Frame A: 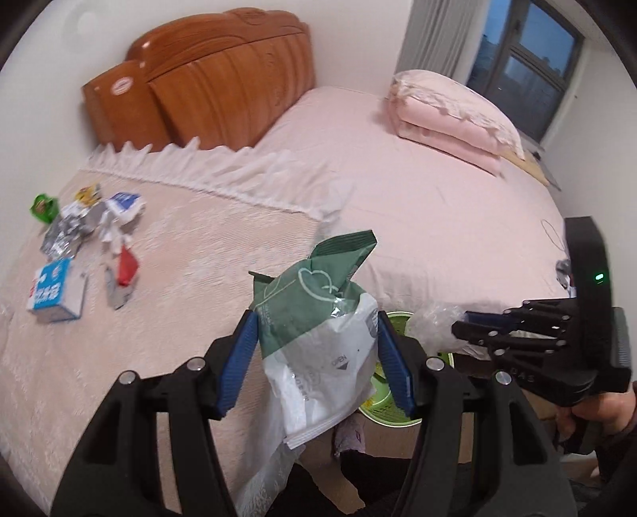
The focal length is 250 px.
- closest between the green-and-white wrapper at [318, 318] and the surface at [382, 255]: the green-and-white wrapper at [318, 318]
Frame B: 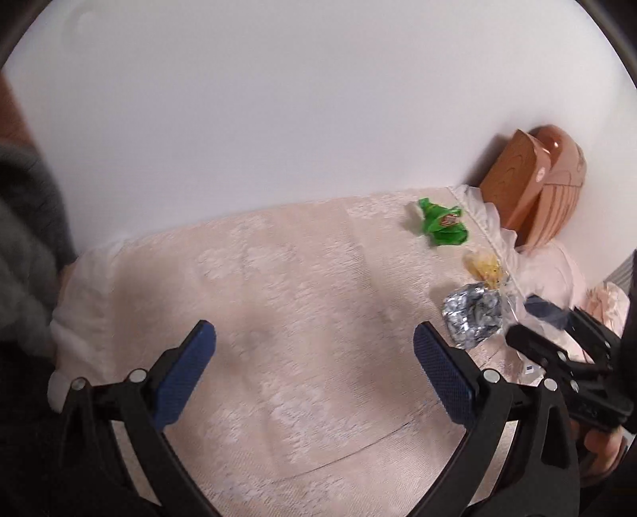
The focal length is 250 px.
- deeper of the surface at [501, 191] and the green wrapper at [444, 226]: the surface at [501, 191]
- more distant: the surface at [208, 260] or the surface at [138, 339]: the surface at [208, 260]
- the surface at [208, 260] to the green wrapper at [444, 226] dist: 12 in
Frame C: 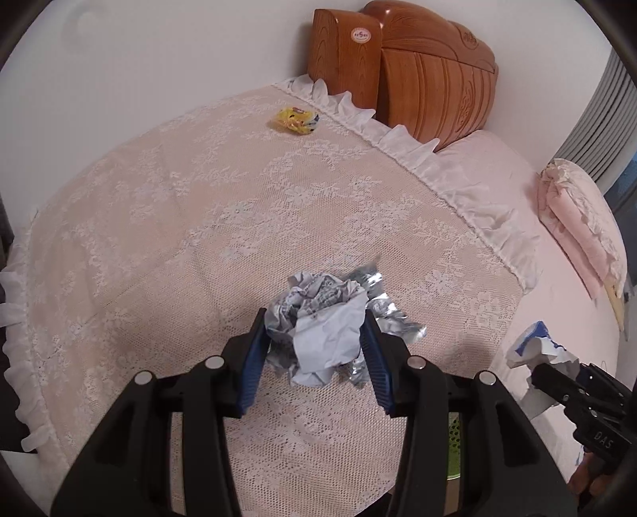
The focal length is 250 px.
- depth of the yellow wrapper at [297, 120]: 12 in
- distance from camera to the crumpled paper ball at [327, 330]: 4 in
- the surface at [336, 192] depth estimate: 11 in
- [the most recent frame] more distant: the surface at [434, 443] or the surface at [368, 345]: the surface at [368, 345]
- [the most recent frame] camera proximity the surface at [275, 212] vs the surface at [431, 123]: the surface at [275, 212]
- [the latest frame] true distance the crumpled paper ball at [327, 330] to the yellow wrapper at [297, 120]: 13 in
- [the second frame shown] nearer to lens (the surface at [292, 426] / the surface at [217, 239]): the surface at [292, 426]
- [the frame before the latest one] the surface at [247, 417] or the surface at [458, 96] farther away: the surface at [458, 96]
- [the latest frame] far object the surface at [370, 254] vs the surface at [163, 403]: the surface at [370, 254]
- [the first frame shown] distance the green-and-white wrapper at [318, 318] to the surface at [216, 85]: 30 in
